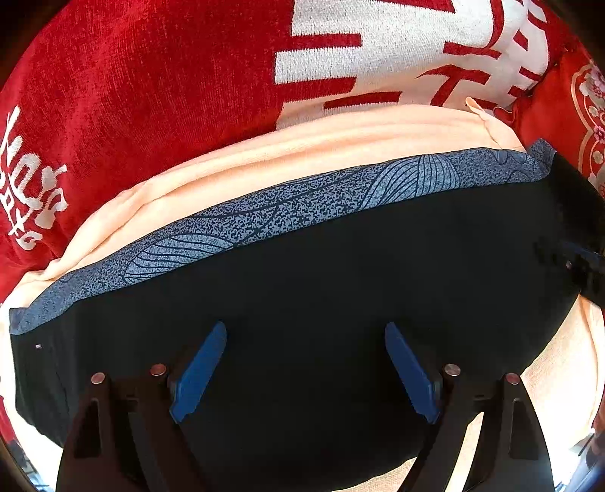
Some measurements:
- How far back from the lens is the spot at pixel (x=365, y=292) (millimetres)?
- Estimated at 123 millimetres.
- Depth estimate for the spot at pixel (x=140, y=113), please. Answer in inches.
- Roughly 4.2 inches from the viewpoint.
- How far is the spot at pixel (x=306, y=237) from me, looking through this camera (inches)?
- Maybe 5.2 inches.
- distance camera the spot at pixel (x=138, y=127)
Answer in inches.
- Looks like 4.6 inches.
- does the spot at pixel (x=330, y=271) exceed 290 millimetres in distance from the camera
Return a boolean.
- false
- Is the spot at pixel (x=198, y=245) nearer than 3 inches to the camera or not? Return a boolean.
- false
